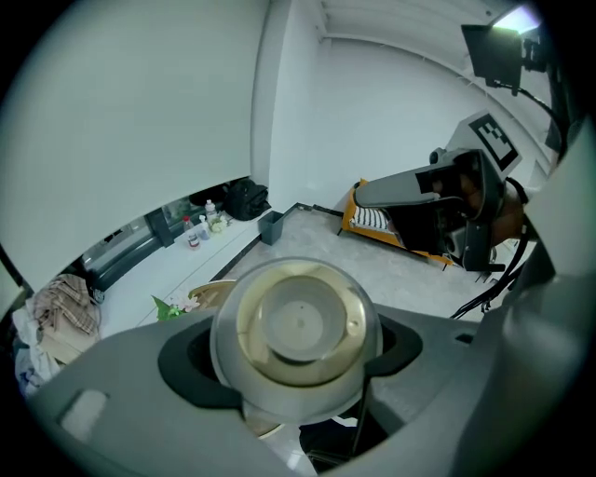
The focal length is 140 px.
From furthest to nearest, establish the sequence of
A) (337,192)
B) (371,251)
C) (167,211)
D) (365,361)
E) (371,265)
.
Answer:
(337,192) → (371,251) → (371,265) → (167,211) → (365,361)

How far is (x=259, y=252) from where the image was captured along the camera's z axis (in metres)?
1.424

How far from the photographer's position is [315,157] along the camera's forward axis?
198.1 cm

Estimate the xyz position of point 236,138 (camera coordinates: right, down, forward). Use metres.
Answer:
(-0.491, -0.797, 0.955)

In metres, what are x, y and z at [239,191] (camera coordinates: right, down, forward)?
(-0.466, -0.370, 1.081)

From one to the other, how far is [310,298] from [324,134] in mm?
2292

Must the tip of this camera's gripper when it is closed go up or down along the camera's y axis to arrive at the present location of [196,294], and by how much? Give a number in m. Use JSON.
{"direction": "down", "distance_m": 0.211}

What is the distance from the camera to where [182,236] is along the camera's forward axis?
2.834ft

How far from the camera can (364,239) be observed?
1.871 metres

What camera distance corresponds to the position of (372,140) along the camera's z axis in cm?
158.9

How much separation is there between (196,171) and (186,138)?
0.225 metres

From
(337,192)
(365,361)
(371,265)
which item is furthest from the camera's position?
(337,192)

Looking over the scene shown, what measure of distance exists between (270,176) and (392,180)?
53.01 inches

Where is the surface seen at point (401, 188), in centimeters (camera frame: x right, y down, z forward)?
(9.5, -4.3, 10.6)

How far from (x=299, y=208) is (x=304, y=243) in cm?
97.2

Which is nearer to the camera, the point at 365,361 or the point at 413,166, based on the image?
the point at 365,361

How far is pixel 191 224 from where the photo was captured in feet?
2.319

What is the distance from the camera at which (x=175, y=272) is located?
645 millimetres

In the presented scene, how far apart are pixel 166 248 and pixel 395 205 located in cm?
115.4

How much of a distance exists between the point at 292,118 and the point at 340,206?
1.494 m

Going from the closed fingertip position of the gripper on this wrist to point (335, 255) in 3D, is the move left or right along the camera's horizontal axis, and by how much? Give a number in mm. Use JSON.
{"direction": "right", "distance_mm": 428}

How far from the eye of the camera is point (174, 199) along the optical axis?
685 mm

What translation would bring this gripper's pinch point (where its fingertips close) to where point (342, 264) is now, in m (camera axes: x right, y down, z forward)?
(0.473, 0.240, 1.319)

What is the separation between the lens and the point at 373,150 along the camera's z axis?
1.655 metres

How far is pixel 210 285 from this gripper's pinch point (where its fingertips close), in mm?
628

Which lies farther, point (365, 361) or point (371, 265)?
point (371, 265)

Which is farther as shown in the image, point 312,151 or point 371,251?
point 312,151
